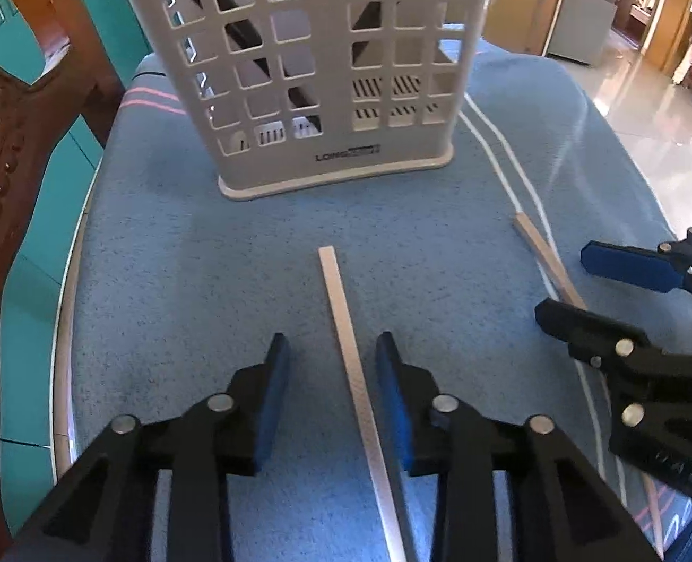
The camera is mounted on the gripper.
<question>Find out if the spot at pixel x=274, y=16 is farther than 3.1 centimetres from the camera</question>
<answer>yes</answer>
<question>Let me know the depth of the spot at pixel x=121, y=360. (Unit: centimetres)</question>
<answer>It's roughly 10.8 centimetres from the lens.</answer>
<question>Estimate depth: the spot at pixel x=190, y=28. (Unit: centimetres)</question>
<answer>It's about 7.0 centimetres away.</answer>
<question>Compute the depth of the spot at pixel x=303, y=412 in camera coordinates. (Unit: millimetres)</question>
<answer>109 millimetres.</answer>
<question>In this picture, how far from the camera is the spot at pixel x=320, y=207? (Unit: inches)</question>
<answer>Roughly 5.8 inches from the viewpoint.</answer>
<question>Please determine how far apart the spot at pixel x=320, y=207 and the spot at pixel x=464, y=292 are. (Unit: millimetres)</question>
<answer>That's roughly 74 millimetres.</answer>
